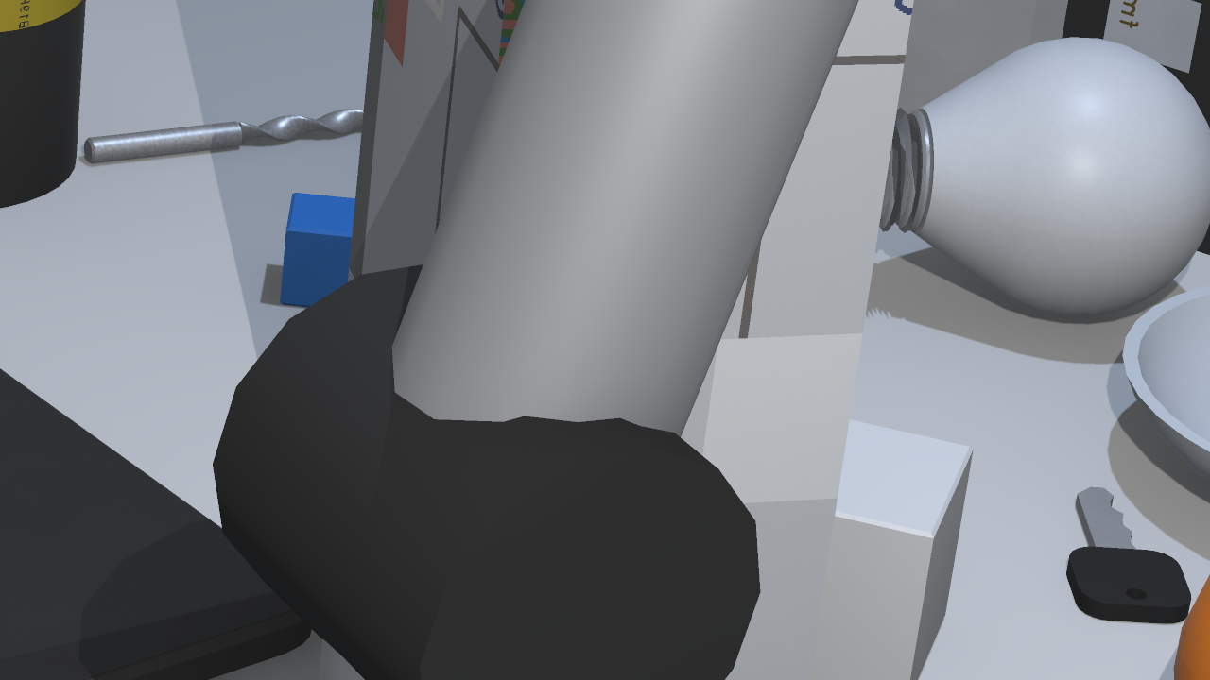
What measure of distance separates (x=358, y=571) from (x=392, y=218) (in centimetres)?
13.0

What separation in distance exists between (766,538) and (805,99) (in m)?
0.14

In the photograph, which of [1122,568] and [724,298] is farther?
[1122,568]

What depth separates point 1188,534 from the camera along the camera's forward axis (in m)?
0.82

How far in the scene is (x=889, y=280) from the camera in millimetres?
905

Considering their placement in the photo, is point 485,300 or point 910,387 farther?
point 910,387

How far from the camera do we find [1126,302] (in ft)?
2.89

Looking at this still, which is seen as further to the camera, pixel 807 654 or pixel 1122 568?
pixel 1122 568

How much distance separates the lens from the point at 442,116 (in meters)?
0.67

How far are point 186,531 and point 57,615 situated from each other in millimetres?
38

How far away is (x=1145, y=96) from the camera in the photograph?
2.852ft

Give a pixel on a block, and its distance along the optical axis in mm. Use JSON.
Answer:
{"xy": [316, 247], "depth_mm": 857}

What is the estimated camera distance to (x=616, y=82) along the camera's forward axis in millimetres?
561

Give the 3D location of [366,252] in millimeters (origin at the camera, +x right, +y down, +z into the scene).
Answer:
(-40, -15, 712)

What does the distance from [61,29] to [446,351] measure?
325 mm

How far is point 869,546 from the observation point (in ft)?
2.42

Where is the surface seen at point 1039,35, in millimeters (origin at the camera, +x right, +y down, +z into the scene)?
(287, -201, 2827)

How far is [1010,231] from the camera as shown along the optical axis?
0.87 metres
